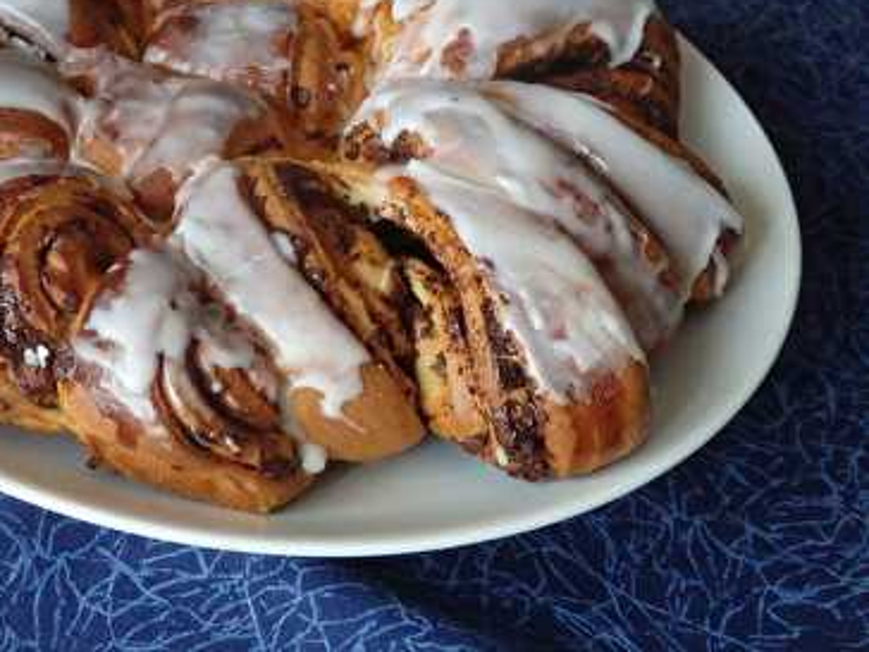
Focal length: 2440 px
[request] Say the depth of the white ceramic plate. Measure in centimeters.
[reply] 71.6 centimeters
